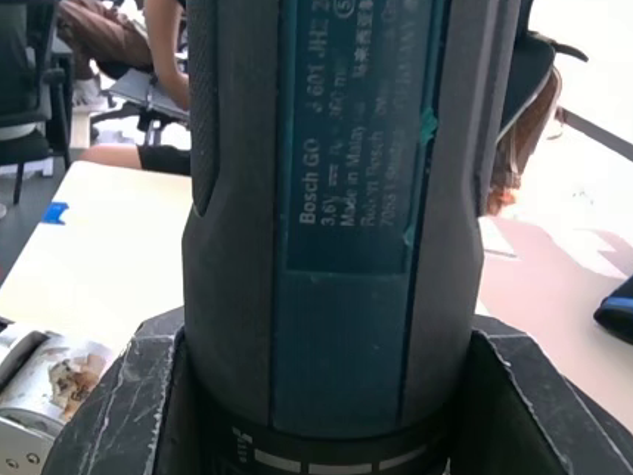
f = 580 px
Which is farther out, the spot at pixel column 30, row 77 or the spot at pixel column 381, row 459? spot at pixel column 30, row 77
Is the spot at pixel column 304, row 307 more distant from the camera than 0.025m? Yep.
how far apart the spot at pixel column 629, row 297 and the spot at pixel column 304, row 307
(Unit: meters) 0.526
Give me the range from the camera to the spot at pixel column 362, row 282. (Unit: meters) 0.062
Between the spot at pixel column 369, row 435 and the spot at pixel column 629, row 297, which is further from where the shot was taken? spot at pixel column 629, row 297
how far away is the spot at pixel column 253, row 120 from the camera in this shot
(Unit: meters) 0.060
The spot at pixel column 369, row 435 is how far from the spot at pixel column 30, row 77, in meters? 1.547
